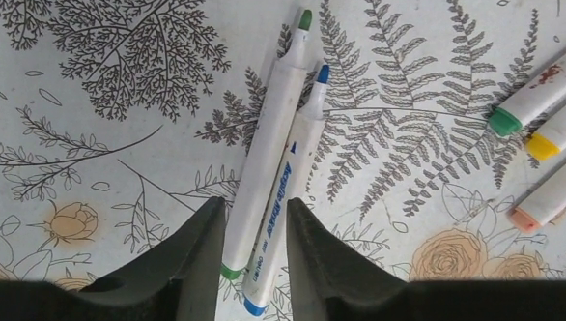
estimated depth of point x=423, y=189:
0.191m.
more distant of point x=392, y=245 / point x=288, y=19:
Point x=392, y=245.
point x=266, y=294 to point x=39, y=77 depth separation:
0.038m.
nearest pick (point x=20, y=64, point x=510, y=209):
Point x=20, y=64.
